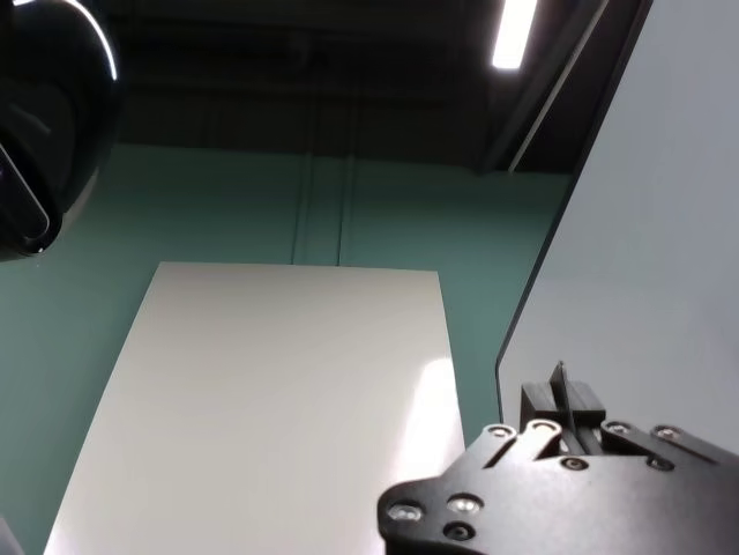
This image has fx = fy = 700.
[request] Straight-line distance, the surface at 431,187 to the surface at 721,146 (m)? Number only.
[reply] 1.84
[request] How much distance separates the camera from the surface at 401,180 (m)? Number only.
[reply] 2.27
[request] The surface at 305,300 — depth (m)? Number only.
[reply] 1.86
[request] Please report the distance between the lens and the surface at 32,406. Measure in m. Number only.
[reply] 1.67
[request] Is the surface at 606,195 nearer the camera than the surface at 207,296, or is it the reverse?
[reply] surface at 606,195
